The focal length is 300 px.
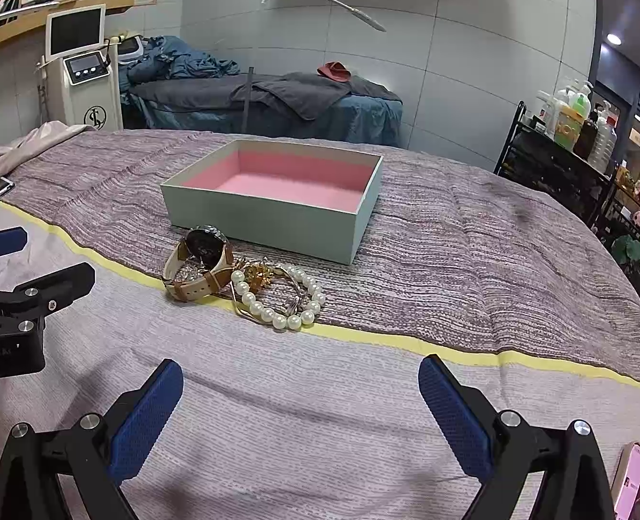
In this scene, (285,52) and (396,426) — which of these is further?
(285,52)

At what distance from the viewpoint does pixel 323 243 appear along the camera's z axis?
0.235 meters

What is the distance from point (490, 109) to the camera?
100.3 cm

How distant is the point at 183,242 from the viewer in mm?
228

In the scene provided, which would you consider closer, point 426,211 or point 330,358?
point 330,358

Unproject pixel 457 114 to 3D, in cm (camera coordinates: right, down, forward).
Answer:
(62.9, -66.2, 111.6)

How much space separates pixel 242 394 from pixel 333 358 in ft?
0.192

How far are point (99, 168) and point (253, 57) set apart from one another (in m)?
1.730

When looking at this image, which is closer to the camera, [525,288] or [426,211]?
[525,288]

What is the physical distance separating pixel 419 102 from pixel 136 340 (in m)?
1.439

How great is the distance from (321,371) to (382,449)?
0.058 meters

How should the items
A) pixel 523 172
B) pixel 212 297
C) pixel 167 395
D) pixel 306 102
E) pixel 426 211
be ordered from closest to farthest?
pixel 167 395
pixel 212 297
pixel 426 211
pixel 523 172
pixel 306 102

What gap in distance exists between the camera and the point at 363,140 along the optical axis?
3.162ft

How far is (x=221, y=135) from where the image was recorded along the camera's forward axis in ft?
1.727

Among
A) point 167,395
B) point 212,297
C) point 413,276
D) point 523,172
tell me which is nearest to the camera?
point 167,395

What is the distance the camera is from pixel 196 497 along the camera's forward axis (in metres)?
0.092

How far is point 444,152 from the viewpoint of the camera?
4.083ft

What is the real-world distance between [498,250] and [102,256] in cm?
40.4

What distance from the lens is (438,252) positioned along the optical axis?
261 millimetres

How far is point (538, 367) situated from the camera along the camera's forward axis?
0.509 ft

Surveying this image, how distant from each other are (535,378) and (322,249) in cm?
19.4

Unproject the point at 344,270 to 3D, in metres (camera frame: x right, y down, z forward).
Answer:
(0.020, 0.008, 0.237)

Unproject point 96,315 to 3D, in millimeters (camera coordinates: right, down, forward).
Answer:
(-173, 41, 177)
